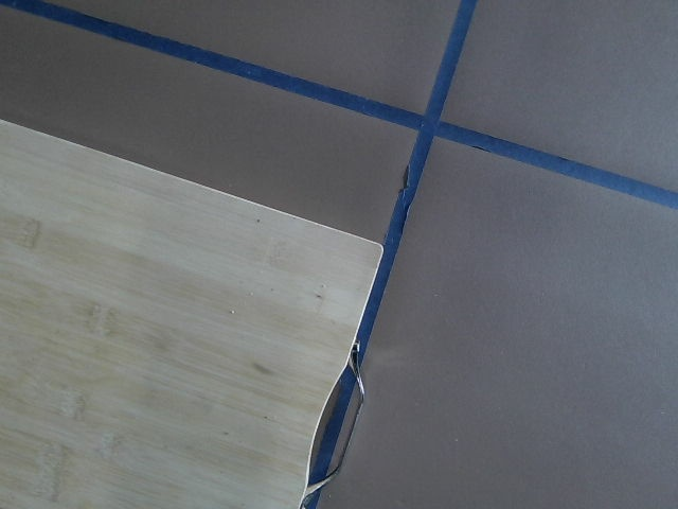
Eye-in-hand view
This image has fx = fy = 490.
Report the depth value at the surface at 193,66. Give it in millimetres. About 326 millimetres.
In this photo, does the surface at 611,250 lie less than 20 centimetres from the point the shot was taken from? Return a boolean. False
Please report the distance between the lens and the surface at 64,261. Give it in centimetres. About 31.7 centimetres.
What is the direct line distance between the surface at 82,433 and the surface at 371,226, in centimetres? About 23.2 centimetres.
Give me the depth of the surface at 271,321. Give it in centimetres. About 31.6 centimetres.
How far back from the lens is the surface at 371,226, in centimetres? About 32.4 centimetres.
